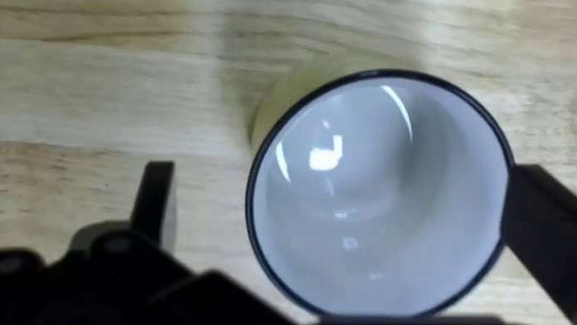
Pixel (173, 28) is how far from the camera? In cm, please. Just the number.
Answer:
28.1
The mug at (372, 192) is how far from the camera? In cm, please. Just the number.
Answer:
30.4
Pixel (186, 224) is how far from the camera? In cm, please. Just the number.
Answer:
31.1
